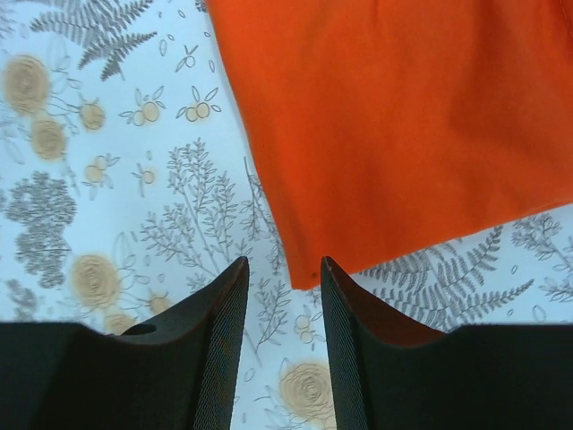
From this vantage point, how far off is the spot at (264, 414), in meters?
Approximately 0.240 m.

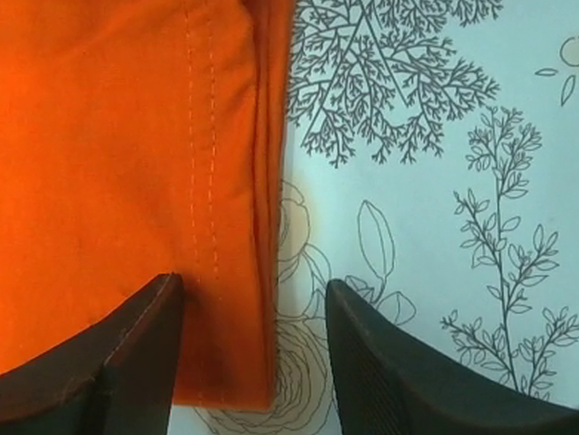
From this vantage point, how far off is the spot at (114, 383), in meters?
Approximately 0.081 m.

